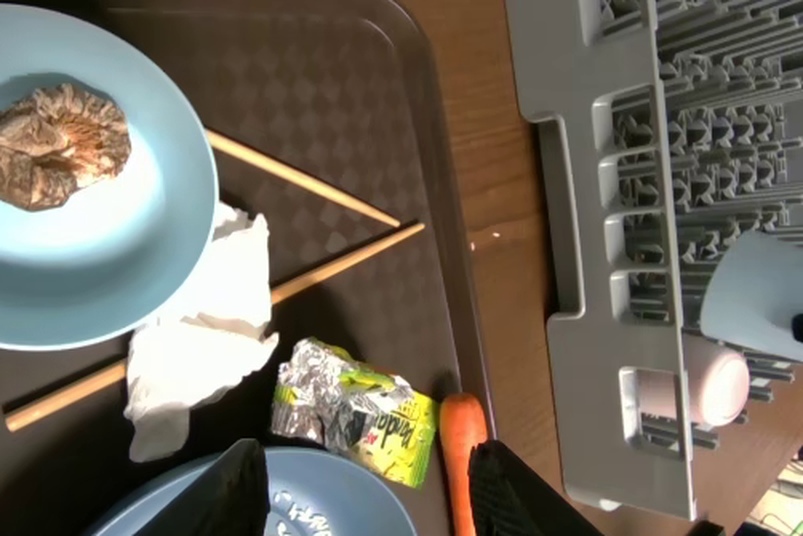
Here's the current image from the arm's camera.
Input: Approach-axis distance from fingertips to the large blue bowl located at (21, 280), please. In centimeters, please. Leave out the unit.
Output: 11.7
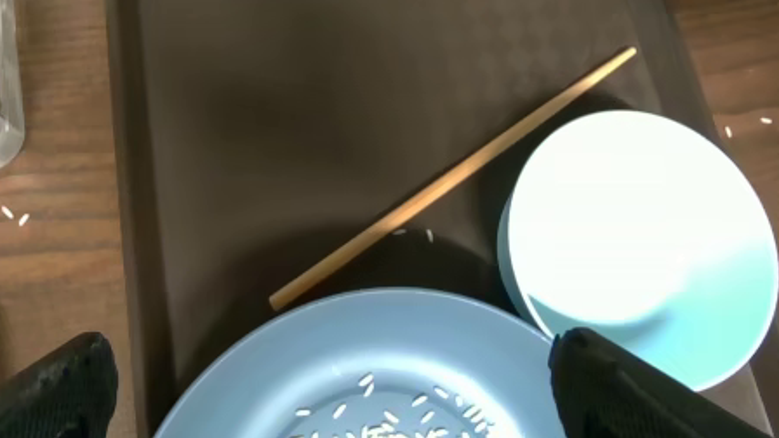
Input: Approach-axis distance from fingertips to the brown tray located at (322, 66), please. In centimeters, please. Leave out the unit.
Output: 21.8
